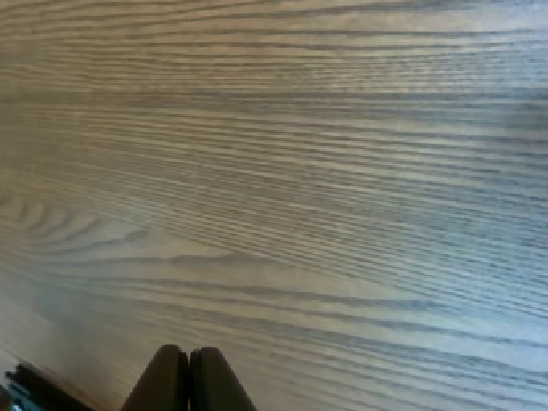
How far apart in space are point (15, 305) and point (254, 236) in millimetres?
332

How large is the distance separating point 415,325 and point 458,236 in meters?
0.050

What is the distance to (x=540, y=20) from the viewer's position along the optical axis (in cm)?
18.3

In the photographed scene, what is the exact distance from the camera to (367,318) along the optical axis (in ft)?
0.867

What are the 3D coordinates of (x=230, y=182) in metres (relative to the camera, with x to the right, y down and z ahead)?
(-0.024, -0.013, 0.279)

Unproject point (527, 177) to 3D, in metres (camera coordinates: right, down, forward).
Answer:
(0.090, -0.010, 0.203)

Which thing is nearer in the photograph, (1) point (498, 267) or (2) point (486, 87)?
(2) point (486, 87)

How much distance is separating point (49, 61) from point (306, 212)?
0.670 ft

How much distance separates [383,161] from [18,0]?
265mm

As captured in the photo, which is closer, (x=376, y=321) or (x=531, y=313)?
(x=531, y=313)

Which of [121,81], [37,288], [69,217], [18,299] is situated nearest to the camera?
[121,81]

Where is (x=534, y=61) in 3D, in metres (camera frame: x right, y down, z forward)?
(0.086, -0.049, 0.189)

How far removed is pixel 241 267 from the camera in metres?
0.298

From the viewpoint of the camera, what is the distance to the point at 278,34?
0.233 m

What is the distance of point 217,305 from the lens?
12.63 inches

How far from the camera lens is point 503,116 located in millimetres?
199

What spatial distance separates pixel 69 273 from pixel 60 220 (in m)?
0.048

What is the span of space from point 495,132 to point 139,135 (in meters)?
0.191

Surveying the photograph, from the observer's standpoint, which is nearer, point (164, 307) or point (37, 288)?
point (164, 307)

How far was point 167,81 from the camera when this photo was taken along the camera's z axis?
27.8 cm

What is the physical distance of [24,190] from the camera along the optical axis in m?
0.403

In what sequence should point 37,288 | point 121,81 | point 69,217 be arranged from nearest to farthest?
point 121,81, point 69,217, point 37,288

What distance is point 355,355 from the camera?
27.6 centimetres
